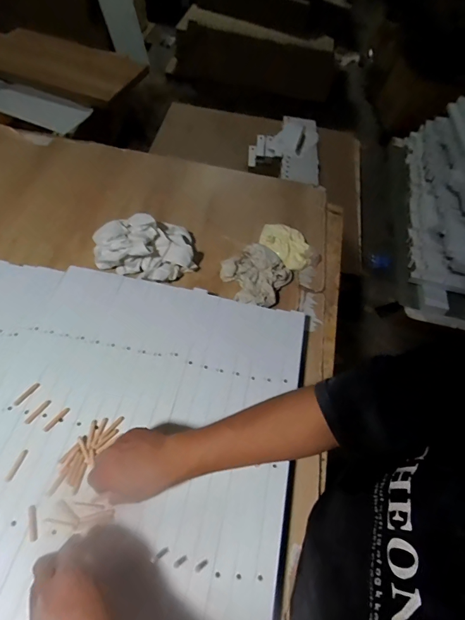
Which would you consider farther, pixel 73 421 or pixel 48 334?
pixel 48 334

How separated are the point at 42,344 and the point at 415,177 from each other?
7.084ft

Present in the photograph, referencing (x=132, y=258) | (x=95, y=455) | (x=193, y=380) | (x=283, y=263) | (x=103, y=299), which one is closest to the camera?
(x=95, y=455)

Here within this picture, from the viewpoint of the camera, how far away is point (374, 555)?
266 mm

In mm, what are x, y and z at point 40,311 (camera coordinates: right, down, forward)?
(-320, 2, 605)

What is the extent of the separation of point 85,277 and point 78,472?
0.33m

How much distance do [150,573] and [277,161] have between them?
1.89m

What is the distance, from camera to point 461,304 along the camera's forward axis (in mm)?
1615

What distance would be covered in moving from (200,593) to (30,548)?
0.686 feet

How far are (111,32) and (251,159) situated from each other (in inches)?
49.96

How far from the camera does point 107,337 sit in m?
0.59

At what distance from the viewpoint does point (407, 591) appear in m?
0.23

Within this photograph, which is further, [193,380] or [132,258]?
[132,258]

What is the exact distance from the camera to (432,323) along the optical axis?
63.06 inches

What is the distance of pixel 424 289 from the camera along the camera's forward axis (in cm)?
167.0

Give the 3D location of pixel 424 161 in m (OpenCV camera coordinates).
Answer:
(1.073, -0.832, 2.018)

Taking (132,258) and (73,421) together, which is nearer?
(73,421)

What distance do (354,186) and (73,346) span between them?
1882 mm

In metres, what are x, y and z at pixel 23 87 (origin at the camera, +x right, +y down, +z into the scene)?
(-0.991, -1.054, 1.717)

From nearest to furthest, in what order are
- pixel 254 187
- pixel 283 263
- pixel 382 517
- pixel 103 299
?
pixel 382 517, pixel 103 299, pixel 283 263, pixel 254 187

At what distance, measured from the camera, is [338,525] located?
0.36m

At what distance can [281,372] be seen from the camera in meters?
0.58

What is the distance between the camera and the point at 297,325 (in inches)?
24.89
